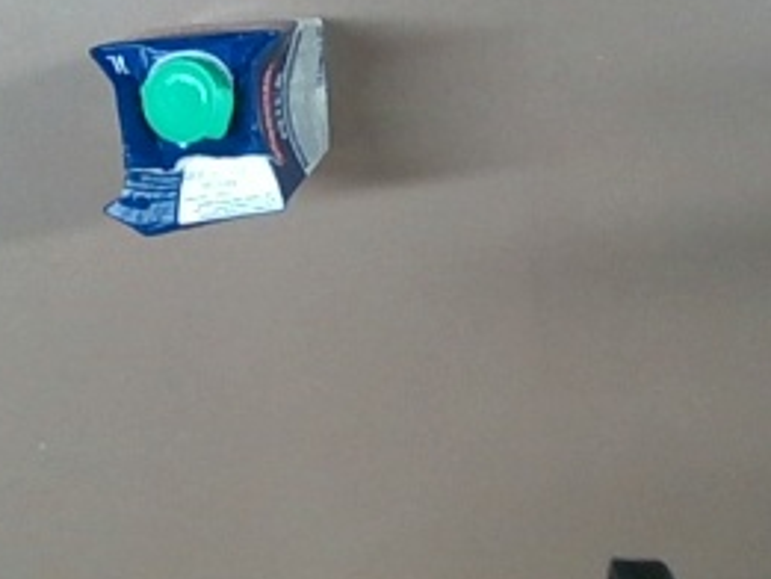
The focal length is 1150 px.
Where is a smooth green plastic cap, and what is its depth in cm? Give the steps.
Location: (187, 87)
Opposite edges: (189, 51), (189, 143)
Size in pixels = 143 − 51 = 92 px
Actual size ≈ 3.2 cm
Depth = focal length × actual size ÷ size in pixels = 1150 × 3.2 ÷ 92 = 40.0 cm
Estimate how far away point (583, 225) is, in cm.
61.2
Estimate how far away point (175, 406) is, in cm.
63.8
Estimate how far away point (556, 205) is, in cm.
61.1
